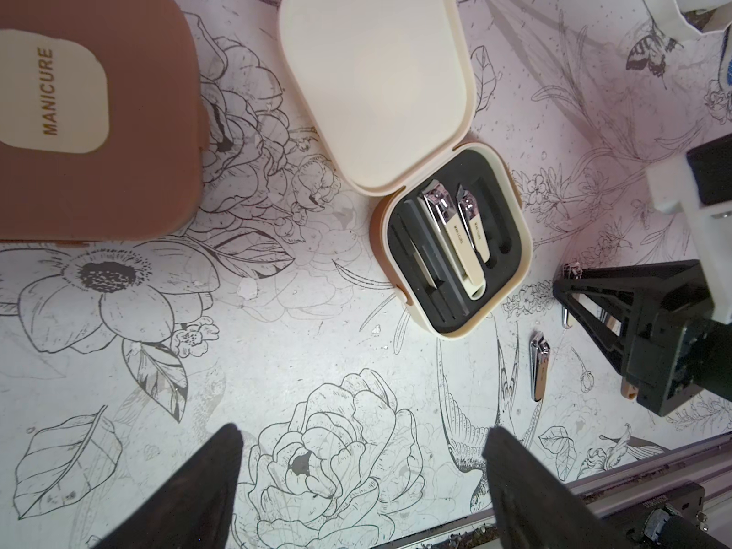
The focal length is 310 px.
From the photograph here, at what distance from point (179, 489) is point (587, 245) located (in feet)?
1.089

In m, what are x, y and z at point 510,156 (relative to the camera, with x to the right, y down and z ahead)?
(0.113, -0.087, 0.239)

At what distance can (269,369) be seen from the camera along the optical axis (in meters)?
0.190

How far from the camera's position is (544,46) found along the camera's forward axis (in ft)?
0.788

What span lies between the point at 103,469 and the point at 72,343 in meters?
0.066

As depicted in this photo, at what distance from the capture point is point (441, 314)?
215mm

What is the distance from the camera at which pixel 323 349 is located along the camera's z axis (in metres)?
0.201

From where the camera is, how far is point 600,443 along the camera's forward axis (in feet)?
1.049

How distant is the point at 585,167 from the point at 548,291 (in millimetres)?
108

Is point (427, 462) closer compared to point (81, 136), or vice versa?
point (81, 136)

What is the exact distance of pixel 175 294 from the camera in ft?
0.551

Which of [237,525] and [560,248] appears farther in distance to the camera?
[560,248]

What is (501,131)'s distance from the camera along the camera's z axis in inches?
9.19

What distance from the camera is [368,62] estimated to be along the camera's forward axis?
178 mm

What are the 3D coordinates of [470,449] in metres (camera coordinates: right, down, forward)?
(0.087, 0.135, 0.256)

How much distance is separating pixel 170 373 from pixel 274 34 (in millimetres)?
187

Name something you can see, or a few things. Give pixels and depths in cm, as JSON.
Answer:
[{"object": "closed brown case", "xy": [61, 119], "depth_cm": 12.4}]

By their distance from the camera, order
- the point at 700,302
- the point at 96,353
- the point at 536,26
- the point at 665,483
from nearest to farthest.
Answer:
1. the point at 96,353
2. the point at 700,302
3. the point at 536,26
4. the point at 665,483
